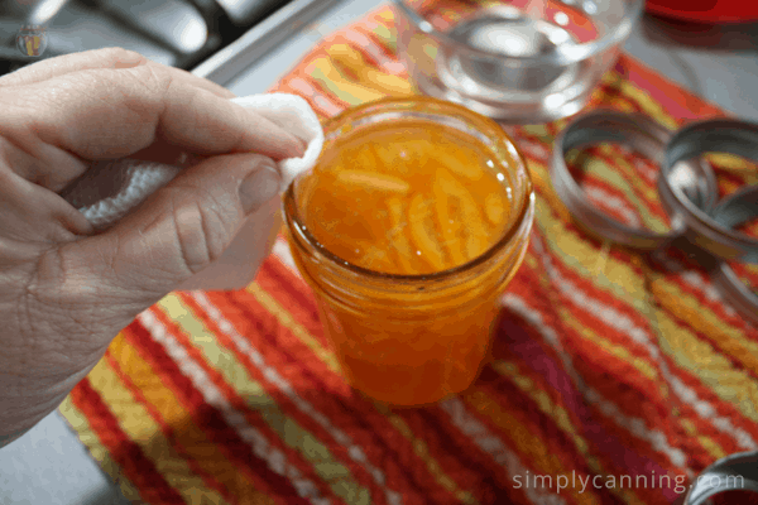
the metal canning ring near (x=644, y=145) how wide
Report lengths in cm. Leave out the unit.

6.9

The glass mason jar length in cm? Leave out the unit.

9.4

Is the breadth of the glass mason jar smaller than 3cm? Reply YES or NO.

NO

